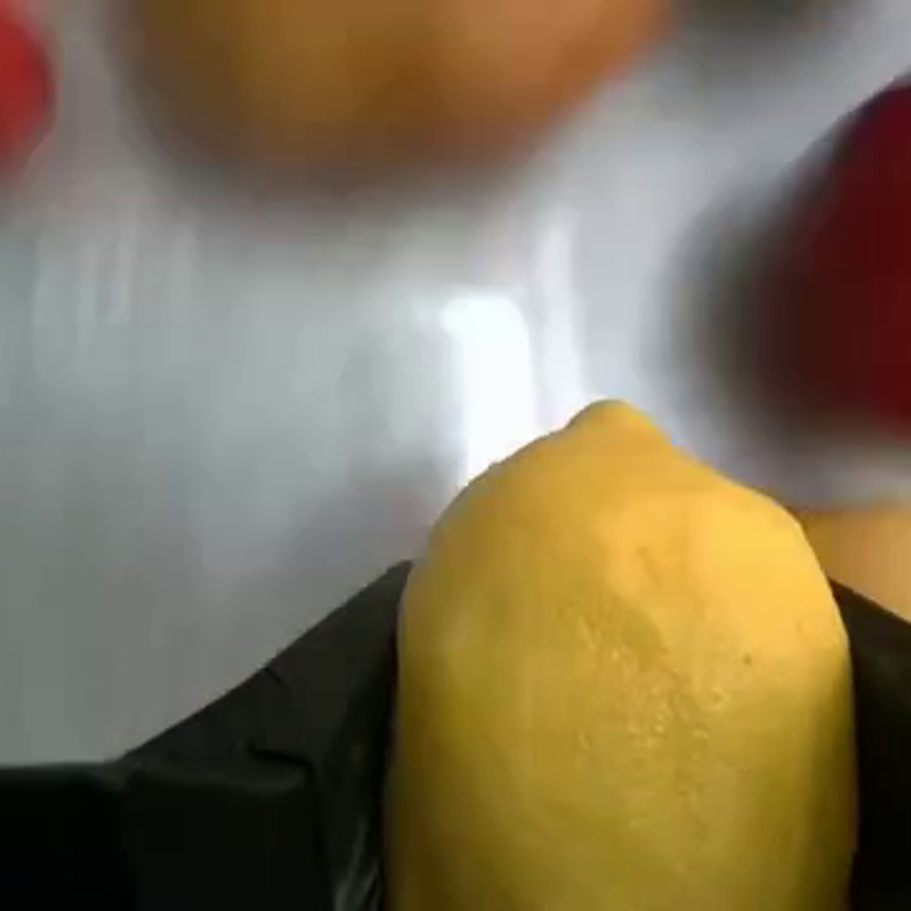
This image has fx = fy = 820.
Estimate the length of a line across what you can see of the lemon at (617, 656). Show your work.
Actual size ≈ 4.3 cm
Edges: (401, 656), (849, 656)
Size in pixels = 849 - 401 = 448 px
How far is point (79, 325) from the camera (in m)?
0.145
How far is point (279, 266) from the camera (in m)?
0.155
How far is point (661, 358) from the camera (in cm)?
17.7
